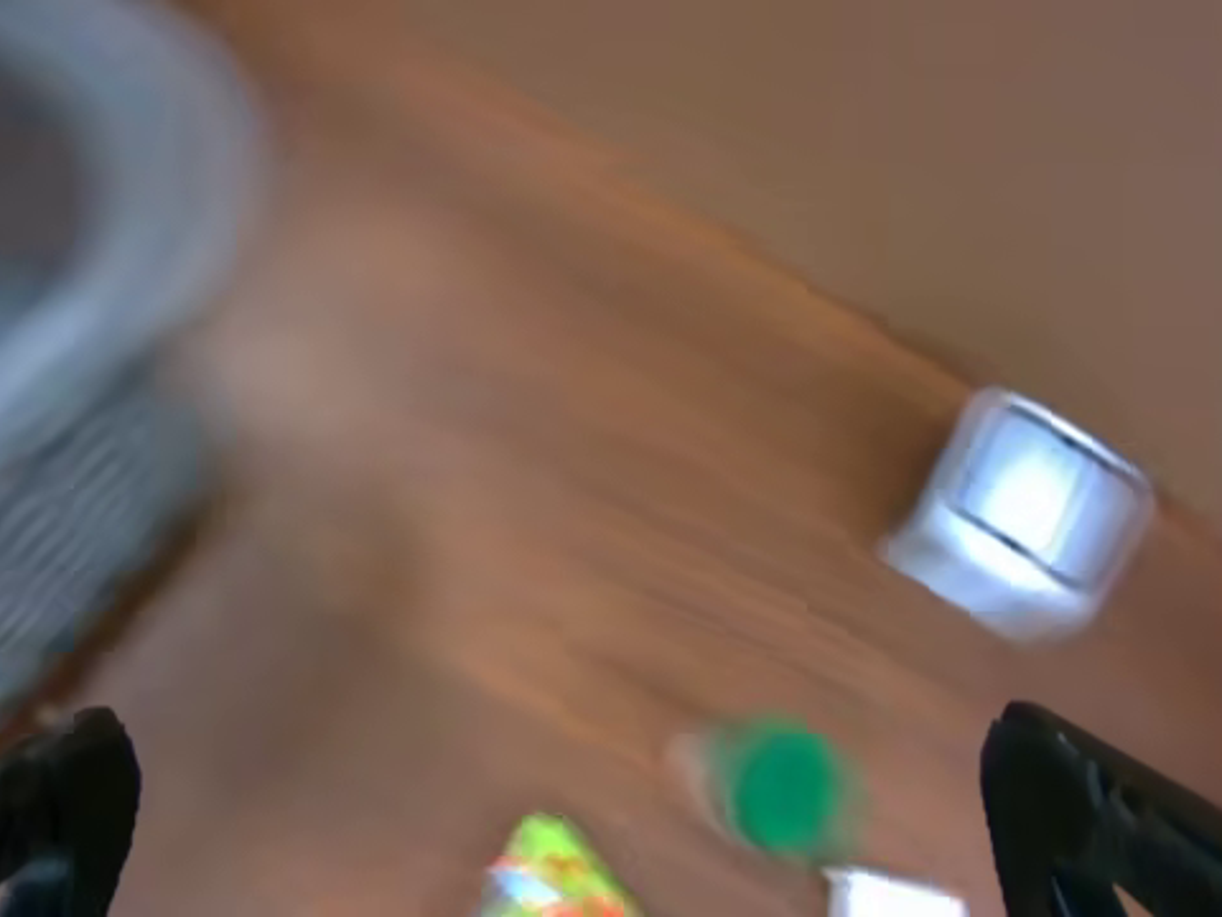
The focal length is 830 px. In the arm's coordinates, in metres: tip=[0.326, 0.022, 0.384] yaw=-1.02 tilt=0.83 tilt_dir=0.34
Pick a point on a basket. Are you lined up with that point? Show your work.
Basket: at (29, 357)
Going straight down, the gripper lands at: (401, 755)
Gap right in the image ~ -0.114 m
Gap up in the image ~ 0.093 m
Image right, in the arm's axes = (cos(yaw), sin(yaw)) = (cos(-1.02), sin(-1.02)) = (0.523, -0.852)
Image up, in the arm's axes = (-sin(yaw), cos(yaw)) = (0.852, 0.523)
Move = gap right * image right + gap up * image up = -0.114 * (0.523, -0.852) + 0.093 * (0.852, 0.523) = (0.020, 0.146) m
Target = tip + move = (0.326, 0.022) + (0.020, 0.146) = (0.346, 0.168) m
Distance to move = sqrt(0.020**2 + 0.146**2) = 0.147 m
Lined up (within 0.02 m)? 0.147 >= 0.02, so no
